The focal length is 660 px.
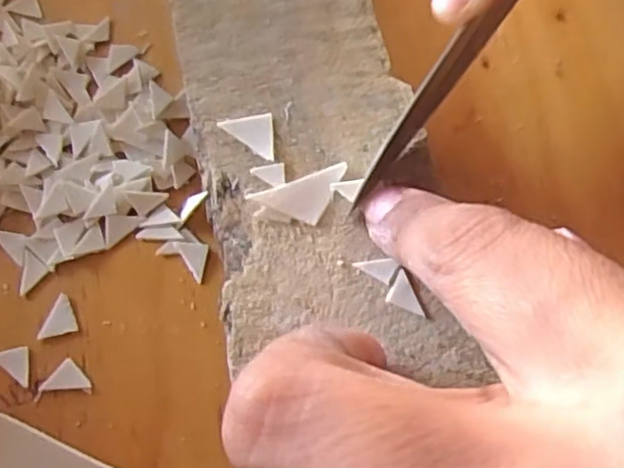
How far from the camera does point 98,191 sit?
0.542 feet

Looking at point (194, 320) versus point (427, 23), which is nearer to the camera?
point (194, 320)

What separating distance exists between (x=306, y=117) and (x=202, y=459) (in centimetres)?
8.2

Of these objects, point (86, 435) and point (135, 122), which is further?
point (135, 122)

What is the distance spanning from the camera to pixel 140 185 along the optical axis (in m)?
0.164

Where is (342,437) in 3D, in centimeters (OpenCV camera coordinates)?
(0.4, 2.5, 8.2)

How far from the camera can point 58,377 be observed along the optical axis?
0.151 m

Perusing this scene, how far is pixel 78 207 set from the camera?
0.538 ft

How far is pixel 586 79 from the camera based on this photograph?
17.8 cm

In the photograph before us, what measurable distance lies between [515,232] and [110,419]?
0.324 feet

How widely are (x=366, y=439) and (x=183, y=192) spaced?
10.1 cm

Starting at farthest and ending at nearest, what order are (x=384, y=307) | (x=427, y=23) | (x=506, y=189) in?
(x=427, y=23) → (x=506, y=189) → (x=384, y=307)

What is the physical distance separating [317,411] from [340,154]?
83 millimetres

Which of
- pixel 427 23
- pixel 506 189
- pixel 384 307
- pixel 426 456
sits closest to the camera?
pixel 426 456

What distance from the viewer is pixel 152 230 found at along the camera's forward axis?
0.163 m

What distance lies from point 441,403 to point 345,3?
117 millimetres

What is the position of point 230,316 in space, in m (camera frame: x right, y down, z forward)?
(-0.018, 0.018, 0.142)

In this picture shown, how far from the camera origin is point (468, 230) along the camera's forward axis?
0.348 ft

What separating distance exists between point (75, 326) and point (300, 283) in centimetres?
5.5

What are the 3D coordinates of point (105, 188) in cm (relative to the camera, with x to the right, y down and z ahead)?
(-5.2, -1.1, 16.5)

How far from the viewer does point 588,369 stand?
0.084 metres

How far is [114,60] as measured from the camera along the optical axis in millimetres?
181
